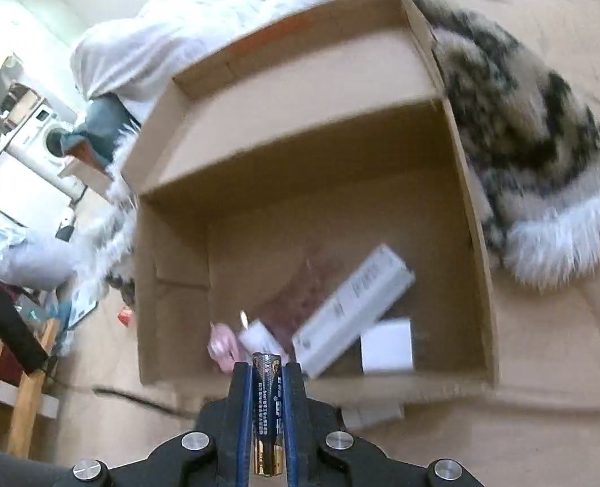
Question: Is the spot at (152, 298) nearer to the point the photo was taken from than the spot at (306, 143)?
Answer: no

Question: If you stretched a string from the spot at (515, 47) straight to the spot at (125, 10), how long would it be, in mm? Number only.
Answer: 1774

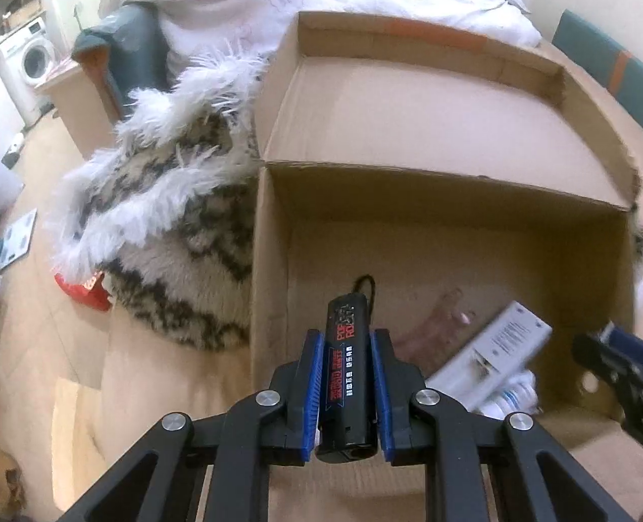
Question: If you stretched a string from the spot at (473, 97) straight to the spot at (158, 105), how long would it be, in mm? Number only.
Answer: 288

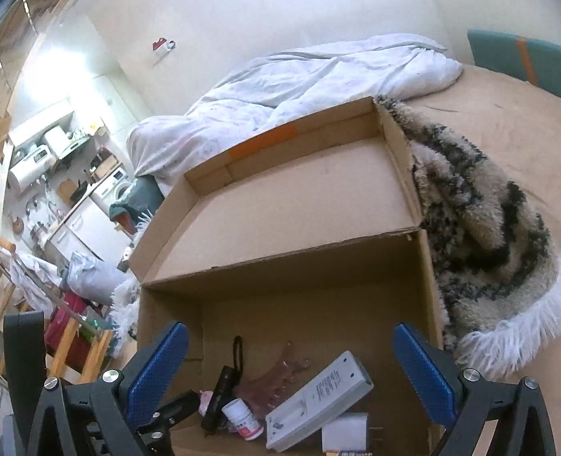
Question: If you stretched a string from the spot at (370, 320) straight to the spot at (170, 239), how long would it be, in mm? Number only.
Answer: 257

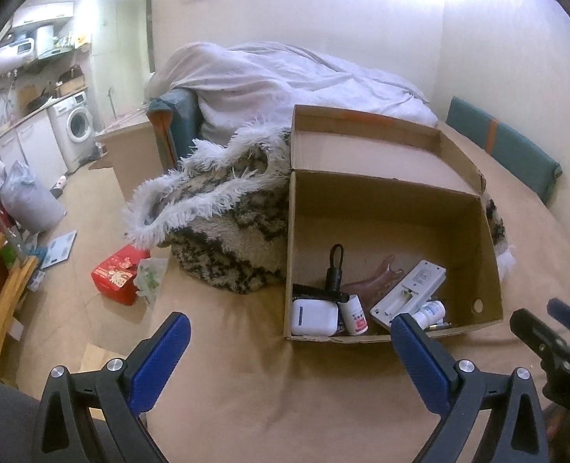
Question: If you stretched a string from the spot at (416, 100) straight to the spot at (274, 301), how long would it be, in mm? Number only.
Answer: 1402

